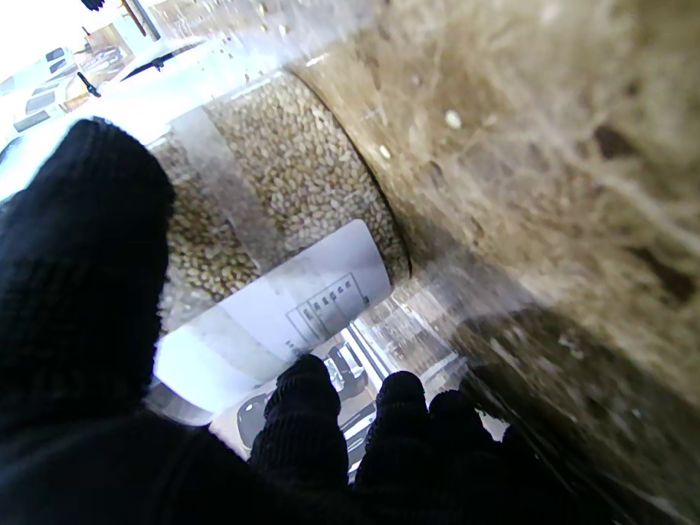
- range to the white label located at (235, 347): 9.9 cm
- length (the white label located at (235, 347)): 5.9 cm
